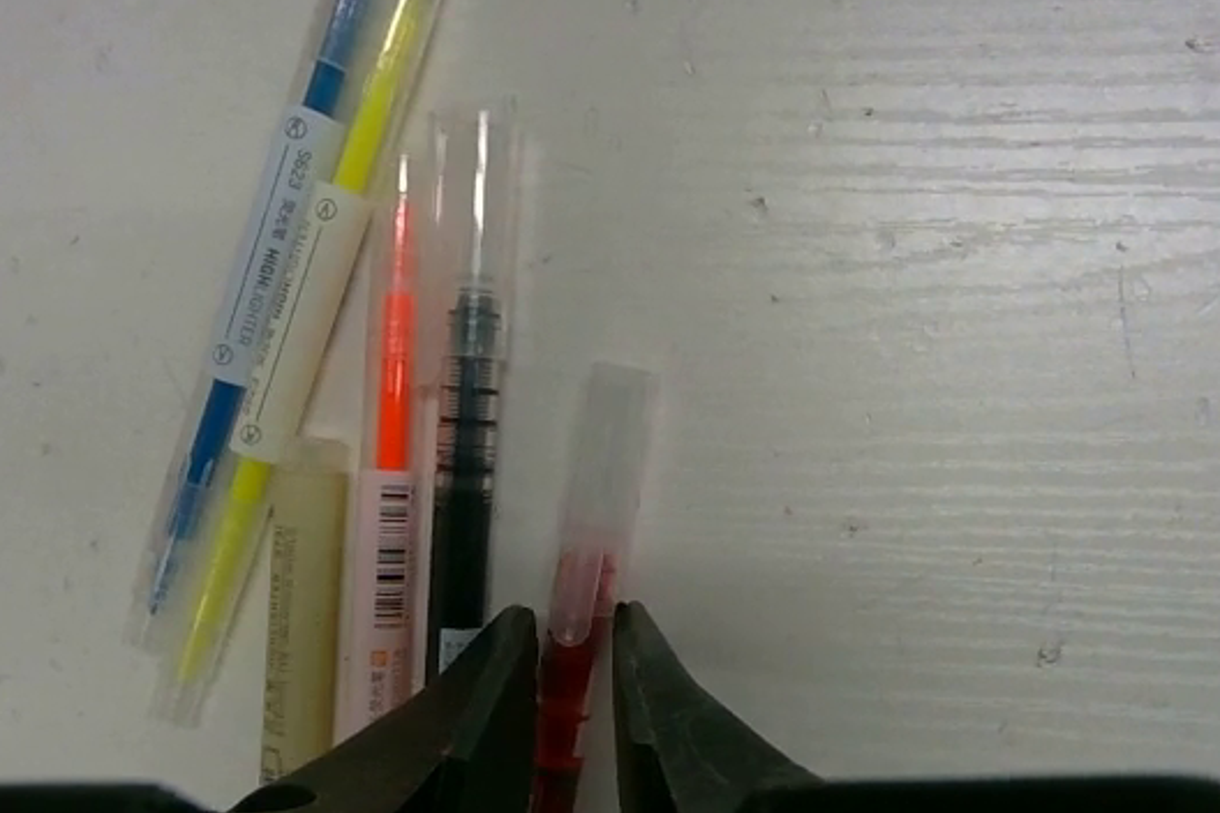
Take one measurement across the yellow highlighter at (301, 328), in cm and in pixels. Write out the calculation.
Actual size ~ 1.0 cm
Edge pixels: (270, 318), (327, 337)
Size in pixels = sqrt((327 - 270)**2 + (337 - 318)**2) = 60 px
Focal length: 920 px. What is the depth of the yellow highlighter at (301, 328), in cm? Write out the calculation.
Depth = focal length * actual size / size in pixels = 920 * 1.0 / 60 = 15.3 cm
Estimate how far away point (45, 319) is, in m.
0.173
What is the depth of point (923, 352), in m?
0.138
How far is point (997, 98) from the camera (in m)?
0.134
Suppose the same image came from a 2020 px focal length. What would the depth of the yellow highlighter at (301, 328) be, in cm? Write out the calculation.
Depth = focal length * actual size / size in pixels = 2020 * 1.0 / 60 = 33.7 cm
